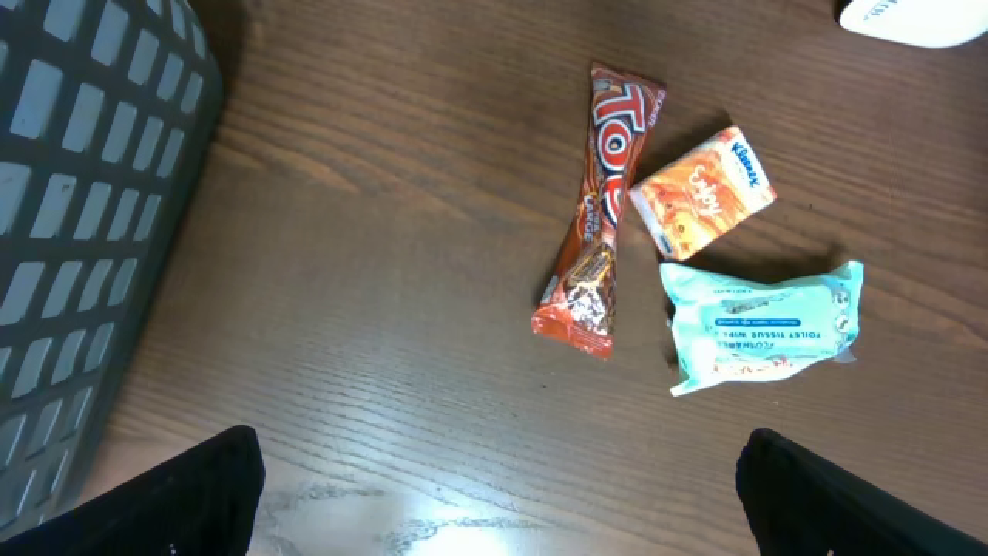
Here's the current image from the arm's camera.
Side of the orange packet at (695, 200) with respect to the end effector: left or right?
Right.
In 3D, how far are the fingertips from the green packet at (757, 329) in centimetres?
24.4 centimetres.
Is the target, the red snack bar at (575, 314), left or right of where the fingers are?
Right.
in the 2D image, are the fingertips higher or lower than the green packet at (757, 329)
Lower.
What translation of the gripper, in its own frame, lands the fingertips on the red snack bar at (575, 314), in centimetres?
Right 4.6 centimetres, down 7.9 centimetres, forward 19.0 centimetres.
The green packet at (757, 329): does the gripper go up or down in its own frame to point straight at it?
Down.
